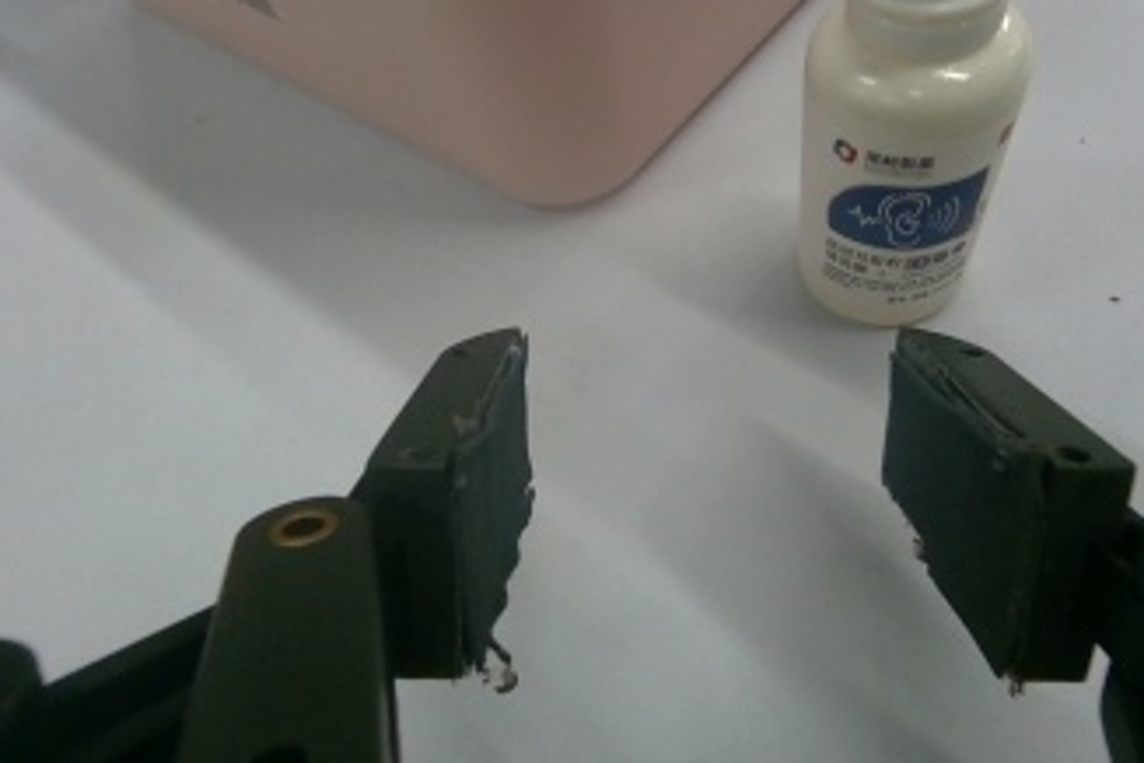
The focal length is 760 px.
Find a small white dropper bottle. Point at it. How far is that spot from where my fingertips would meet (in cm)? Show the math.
Where the fingertips would meet: pixel (702, 386), depth ~ 11.2 cm
Small white dropper bottle: pixel (914, 152), depth ~ 10.3 cm
Ahead = object depth - fingertip depth = 10.3 - 11.2 = -0.9 cm
Right of the fingertips ~ 2.8 cm
Down from the fingertips ~ -3.2 cm
Distance = sqrt(ahead**2 + right**2 + down**2) = sqrt((-0.9)**2 + 2.8**2 + (-3.2)**2) = 4.3 cm
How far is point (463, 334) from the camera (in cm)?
15.4
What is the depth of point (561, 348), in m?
0.149
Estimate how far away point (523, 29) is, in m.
0.126
